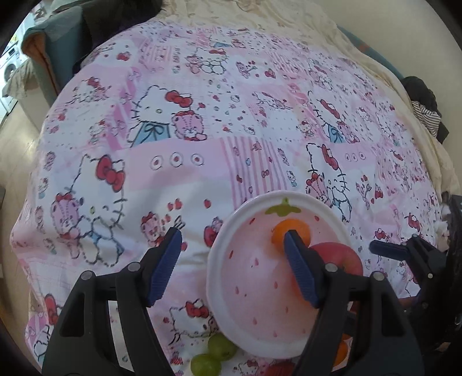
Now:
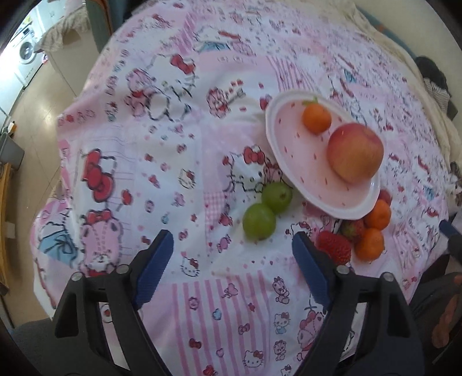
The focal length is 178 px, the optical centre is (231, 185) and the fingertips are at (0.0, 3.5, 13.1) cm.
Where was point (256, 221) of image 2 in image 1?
[201, 371]
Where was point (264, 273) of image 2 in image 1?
out of view
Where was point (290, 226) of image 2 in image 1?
[237, 365]
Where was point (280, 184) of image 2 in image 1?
[224, 341]
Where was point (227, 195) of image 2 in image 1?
[174, 346]
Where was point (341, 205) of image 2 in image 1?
[301, 334]
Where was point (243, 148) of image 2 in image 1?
[184, 302]
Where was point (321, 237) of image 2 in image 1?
[269, 372]
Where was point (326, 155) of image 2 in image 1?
[290, 282]
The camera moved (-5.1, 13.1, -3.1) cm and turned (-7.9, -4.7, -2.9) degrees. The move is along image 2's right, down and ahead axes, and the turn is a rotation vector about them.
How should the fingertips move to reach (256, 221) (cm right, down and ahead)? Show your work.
In image 1: (201, 371)
Lens distortion: too large to triangulate
Depth by eye ≈ 15.4 cm
Right of the camera = (x − centre x) × depth ÷ focal length = (256 − 231) × 15.4 ÷ 178 = 2.2 cm
Down from the camera = (y − centre y) × depth ÷ focal length = (221 − 185) × 15.4 ÷ 178 = 3.1 cm
Offset = (right, down, depth) − fingertips = (2.2, 3.1, 15.4) − (0.0, 3.5, 13.1) = (2.2, -0.4, 2.3) cm
Between the fingers? no
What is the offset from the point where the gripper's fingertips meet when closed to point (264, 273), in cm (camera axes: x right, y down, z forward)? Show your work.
In image 1: out of view, so can't triangulate
Depth by eye ≈ 14.1 cm
Right of the camera ≈ 2.9 cm
Down from the camera ≈ 7.7 cm
Offset = (right, down, depth) − fingertips = (2.9, 7.7, 14.1) − (0.0, 3.5, 13.1) = (2.9, 4.2, 1.0) cm
Between the fingers? no
